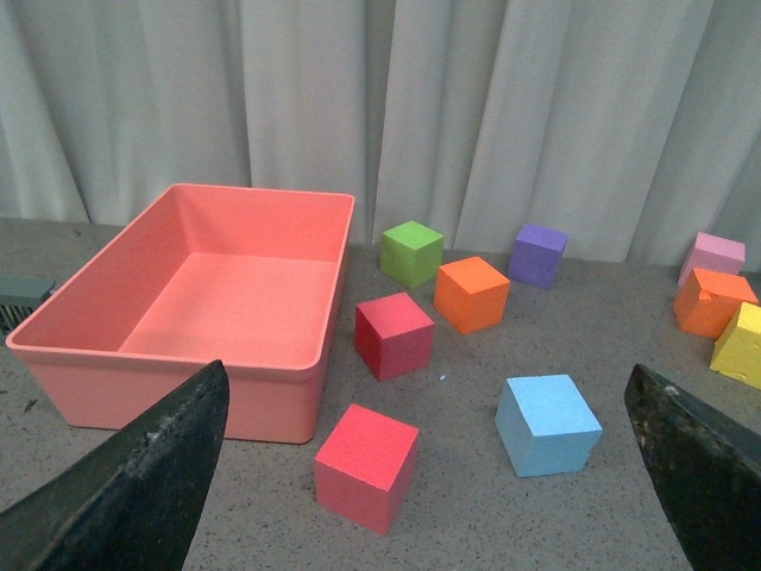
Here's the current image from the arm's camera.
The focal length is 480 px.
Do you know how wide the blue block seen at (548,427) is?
8.4 centimeters
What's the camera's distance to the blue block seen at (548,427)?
37.8 centimeters
